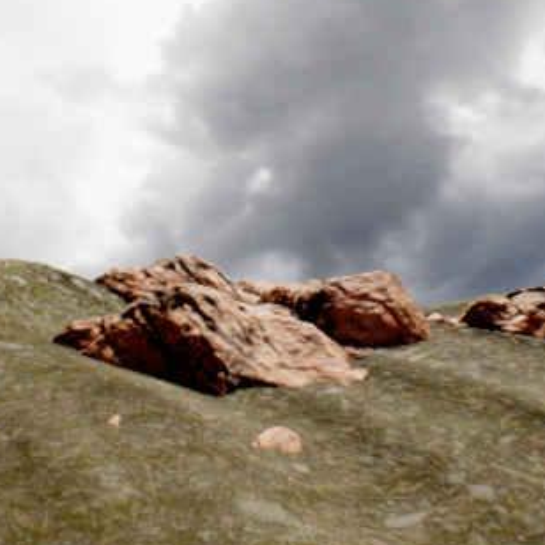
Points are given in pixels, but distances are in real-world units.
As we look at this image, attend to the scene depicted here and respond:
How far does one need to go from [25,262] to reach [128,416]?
33079 mm

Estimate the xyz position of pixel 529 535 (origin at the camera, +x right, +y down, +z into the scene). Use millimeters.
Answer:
(8058, 8104, 20501)

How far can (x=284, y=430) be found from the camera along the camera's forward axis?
27.0 m

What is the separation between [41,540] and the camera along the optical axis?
1687cm

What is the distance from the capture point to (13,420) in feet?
77.4

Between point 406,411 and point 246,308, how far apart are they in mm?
14612

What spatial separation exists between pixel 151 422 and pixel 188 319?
35.2 ft

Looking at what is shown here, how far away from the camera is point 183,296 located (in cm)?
3721

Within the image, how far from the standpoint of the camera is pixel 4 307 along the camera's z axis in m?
41.6

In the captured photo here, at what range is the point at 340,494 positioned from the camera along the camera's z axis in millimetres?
22541

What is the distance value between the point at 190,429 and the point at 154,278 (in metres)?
34.8

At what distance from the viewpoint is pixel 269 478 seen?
22178 millimetres

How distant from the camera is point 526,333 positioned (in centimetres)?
4553

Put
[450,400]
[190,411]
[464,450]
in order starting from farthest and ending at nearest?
[450,400] > [190,411] > [464,450]

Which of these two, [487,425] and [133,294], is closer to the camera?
[487,425]

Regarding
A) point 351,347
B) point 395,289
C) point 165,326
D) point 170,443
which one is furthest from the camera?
point 395,289

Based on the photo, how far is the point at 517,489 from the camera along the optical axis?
904 inches

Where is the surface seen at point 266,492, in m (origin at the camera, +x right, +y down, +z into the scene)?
(-0.35, 7.27, 20.90)

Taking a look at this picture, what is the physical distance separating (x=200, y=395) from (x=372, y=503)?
11.5m

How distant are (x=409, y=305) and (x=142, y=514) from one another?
92.7ft

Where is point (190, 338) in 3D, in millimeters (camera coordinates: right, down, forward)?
(-4973, 3671, 34006)

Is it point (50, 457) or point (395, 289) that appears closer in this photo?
point (50, 457)

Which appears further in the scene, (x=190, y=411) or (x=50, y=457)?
(x=190, y=411)
